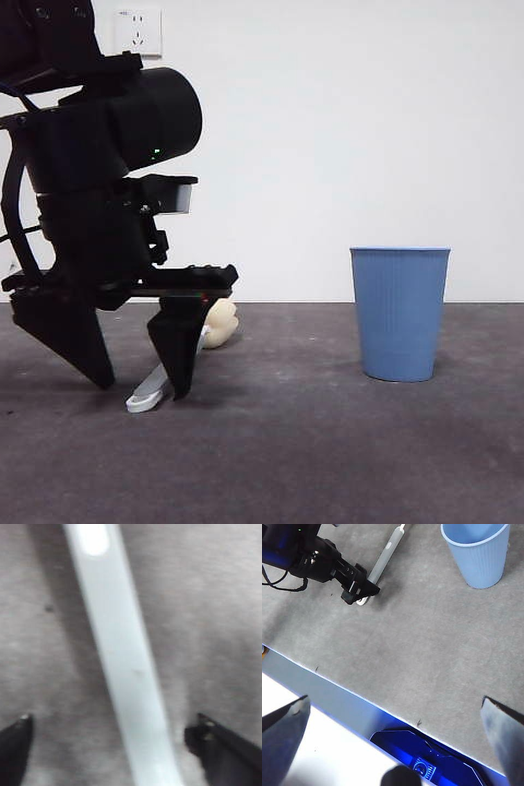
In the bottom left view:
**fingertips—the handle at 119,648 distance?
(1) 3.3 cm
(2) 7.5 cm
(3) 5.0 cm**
(1) 3.3 cm

